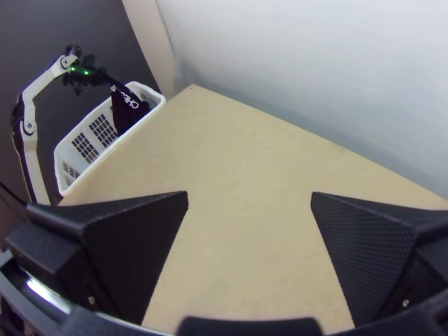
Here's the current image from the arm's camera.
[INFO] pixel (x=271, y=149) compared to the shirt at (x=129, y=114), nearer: pixel (x=271, y=149)
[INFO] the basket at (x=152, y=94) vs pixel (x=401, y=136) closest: pixel (x=401, y=136)
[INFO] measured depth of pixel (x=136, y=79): 147 cm
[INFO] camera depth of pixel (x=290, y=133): 52 cm
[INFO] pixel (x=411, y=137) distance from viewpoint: 38 cm
